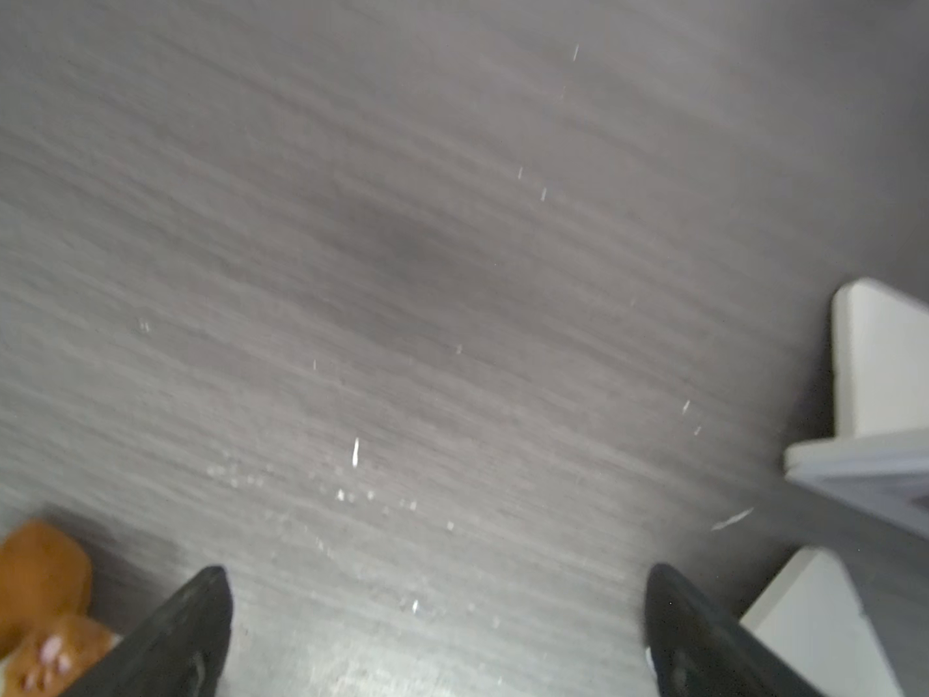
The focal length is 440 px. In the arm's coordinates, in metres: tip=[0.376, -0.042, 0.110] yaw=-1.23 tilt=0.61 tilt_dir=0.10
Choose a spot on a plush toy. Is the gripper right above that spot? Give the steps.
Plush toy: pixel (28, 589)
Spot straight below the gripper: (393, 497)
Offset right in the image ≈ -0.129 m
Offset up in the image ≈ -0.022 m
Image right, in the arm's axes = (cos(yaw), sin(yaw)) = (cos(-1.23), sin(-1.23)) = (0.334, -0.942)
Image up, in the arm's axes = (-sin(yaw), cos(yaw)) = (0.942, 0.334)
Move = offset right × image right + offset up × image up = -0.129 × (0.334, -0.942) + (-0.022) × (0.942, 0.334) = (-0.064, 0.114) m
Goal = tip + move = (0.376, -0.042) + (-0.064, 0.114) = (0.312, 0.072) m
Length of the move = √((-0.064)² + 0.114²) = 0.131 m
Lined up (within 0.02 m)? 0.131 ≥ 0.02, so no
